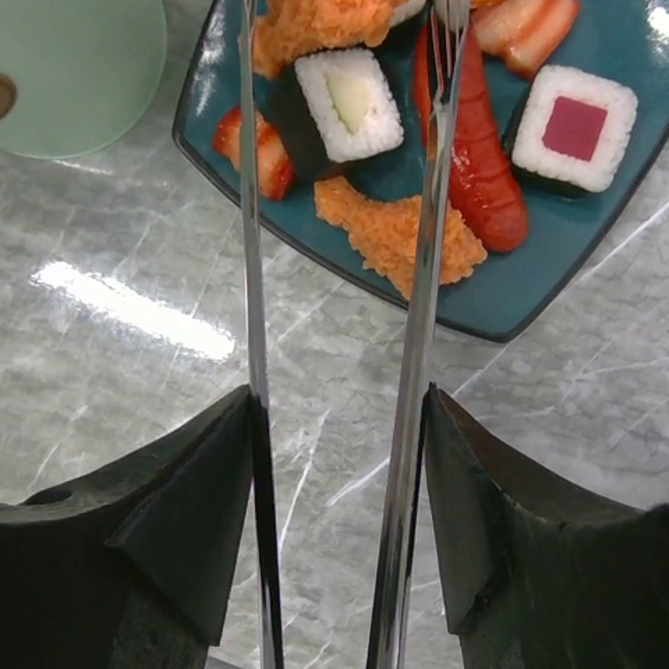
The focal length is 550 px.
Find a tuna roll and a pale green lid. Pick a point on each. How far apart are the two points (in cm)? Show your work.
Tuna roll: pixel (576, 130), depth ≈ 21.0 cm
Pale green lid: pixel (28, 70), depth ≈ 16.4 cm
Offset in the image plane ≈ 18.4 cm
Depth offset = 21.0 − 16.4 = 4.6 cm
Total distance = √(offset in the image plane² + depth offset²) = √(18.4² + 4.6²) = 19.0 cm
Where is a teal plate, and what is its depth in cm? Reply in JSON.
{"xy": [569, 234], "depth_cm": 23.5}
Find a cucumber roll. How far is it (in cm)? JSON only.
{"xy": [349, 105], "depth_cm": 20.0}
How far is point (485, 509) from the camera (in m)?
0.069
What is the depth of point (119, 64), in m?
0.206
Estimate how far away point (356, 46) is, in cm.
20.3
